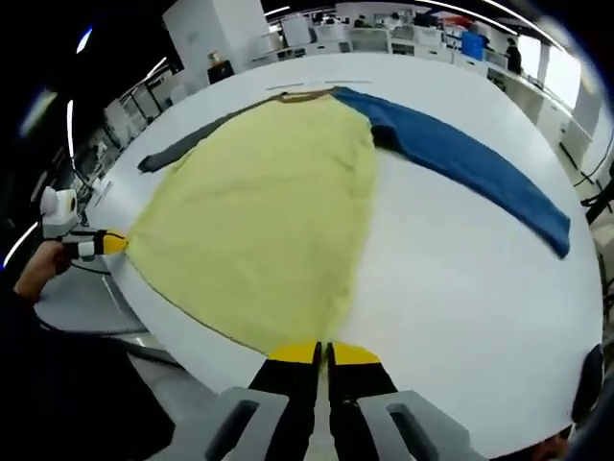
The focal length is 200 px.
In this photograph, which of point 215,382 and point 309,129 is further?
point 309,129

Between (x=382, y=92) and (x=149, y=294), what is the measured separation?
0.481 metres

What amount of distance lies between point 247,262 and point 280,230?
0.120 feet

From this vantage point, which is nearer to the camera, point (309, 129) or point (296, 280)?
point (296, 280)

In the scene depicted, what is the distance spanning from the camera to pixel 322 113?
227mm

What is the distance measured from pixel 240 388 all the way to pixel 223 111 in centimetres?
56.9

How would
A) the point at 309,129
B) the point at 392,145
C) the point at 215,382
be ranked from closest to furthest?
1. the point at 215,382
2. the point at 392,145
3. the point at 309,129

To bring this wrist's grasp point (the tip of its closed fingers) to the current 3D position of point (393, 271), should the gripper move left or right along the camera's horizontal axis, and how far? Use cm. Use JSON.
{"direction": "right", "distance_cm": 4.1}

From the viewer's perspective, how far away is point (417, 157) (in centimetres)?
17.1

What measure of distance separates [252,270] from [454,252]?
15.3 cm

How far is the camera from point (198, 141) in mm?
331

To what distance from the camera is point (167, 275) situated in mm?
168

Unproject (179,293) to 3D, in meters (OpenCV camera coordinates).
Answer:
(-0.129, 0.044, 0.157)

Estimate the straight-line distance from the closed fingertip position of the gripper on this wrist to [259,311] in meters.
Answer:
0.053

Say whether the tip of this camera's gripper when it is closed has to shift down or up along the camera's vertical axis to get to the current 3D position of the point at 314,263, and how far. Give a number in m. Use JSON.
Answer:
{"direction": "up", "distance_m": 0.043}

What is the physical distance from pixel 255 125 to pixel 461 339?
339mm

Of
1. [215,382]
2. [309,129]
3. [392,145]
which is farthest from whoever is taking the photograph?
[309,129]

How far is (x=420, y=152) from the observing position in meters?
0.176

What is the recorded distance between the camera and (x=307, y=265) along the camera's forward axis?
0.473 feet

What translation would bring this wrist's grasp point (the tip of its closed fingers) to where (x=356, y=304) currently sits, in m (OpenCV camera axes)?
(0.014, -0.017, 0.001)

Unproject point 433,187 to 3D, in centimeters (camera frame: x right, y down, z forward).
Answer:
(10.2, -5.2, 15.4)

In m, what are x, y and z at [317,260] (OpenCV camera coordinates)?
(0.000, 0.010, 0.144)

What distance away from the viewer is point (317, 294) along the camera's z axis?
0.133 m

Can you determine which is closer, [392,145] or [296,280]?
[296,280]

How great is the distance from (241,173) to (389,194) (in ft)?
0.518

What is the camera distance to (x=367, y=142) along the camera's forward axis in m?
0.184

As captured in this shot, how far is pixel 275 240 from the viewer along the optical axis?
0.159m
